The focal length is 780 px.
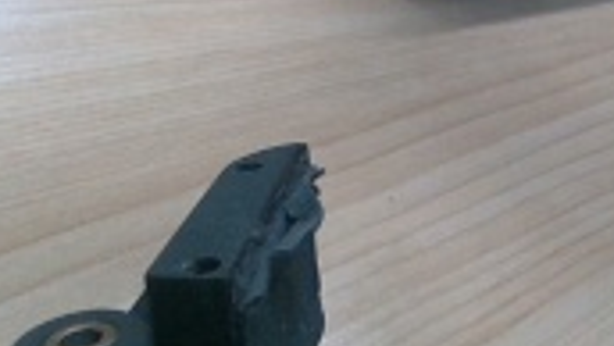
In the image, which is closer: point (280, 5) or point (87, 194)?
point (87, 194)

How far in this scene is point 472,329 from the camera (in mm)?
193

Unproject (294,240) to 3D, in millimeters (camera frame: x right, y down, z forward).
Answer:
(-1, 8, 95)

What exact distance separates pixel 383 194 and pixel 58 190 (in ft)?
0.270

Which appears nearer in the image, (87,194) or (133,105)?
(87,194)

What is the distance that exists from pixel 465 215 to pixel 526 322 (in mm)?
37

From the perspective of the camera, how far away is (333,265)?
19.8 cm

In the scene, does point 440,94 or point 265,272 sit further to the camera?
point 440,94

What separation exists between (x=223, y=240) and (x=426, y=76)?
187 mm

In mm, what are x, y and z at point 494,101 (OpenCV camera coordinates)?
(64, -25, 261)

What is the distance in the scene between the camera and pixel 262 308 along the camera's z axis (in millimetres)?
84

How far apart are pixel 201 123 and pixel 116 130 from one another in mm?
22

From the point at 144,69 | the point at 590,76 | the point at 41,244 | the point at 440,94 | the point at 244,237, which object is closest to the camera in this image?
the point at 244,237

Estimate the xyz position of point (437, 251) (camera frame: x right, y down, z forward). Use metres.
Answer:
(0.036, 0.021, 0.209)

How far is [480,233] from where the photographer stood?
0.217 m

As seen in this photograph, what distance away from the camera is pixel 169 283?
8.1cm

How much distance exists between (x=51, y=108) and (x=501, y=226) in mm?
125

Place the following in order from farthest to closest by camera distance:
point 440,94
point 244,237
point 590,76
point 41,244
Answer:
point 590,76 → point 440,94 → point 41,244 → point 244,237

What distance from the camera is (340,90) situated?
246 millimetres

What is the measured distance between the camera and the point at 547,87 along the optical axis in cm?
27.5

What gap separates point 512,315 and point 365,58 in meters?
0.103

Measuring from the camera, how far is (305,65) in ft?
0.823

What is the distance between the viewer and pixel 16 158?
201 mm
